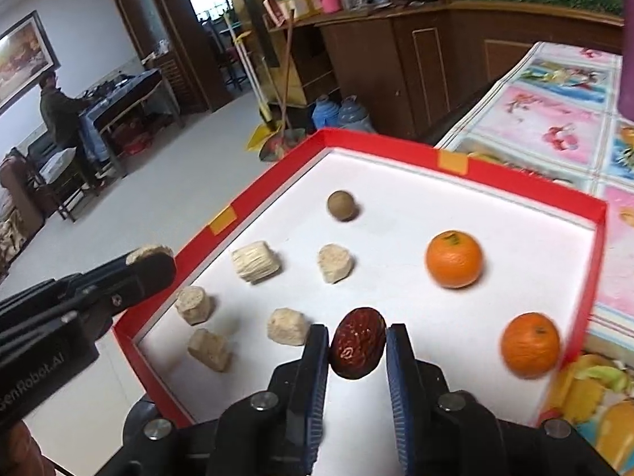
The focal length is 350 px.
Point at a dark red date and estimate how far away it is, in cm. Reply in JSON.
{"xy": [357, 349], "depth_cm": 11.6}
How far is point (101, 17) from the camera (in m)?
2.841
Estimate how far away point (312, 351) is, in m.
0.102
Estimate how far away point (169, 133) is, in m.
3.191
